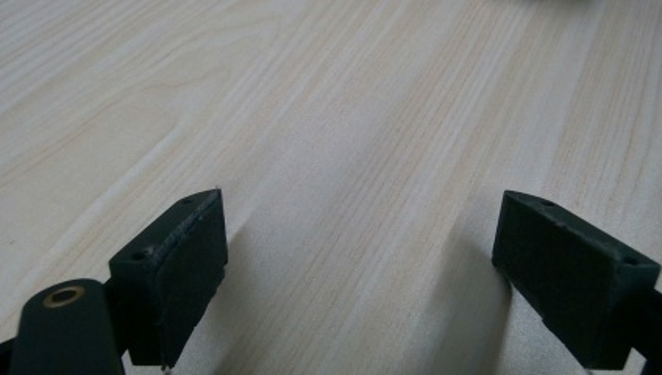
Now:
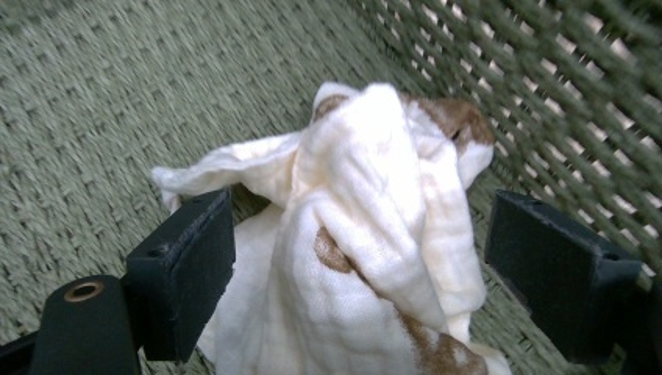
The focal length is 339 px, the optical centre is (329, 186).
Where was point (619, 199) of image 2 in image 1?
out of view
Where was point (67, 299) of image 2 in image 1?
on the gripper
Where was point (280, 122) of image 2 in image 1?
out of view
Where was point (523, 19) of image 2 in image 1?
out of view
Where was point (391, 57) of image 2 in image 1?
out of view
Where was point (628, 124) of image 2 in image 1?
out of view
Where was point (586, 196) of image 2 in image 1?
out of view
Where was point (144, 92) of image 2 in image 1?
out of view
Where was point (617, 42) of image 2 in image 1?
out of view
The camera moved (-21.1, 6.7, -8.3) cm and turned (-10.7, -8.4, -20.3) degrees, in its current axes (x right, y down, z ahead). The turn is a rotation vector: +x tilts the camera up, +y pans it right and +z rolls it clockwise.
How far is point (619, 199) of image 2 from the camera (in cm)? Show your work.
Match in image 1: out of view, so can't triangulate
Depth ≈ 11.6 cm
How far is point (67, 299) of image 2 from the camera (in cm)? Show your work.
Match in image 1: it moves with the camera, so can't triangulate
Depth ≈ 5.8 cm
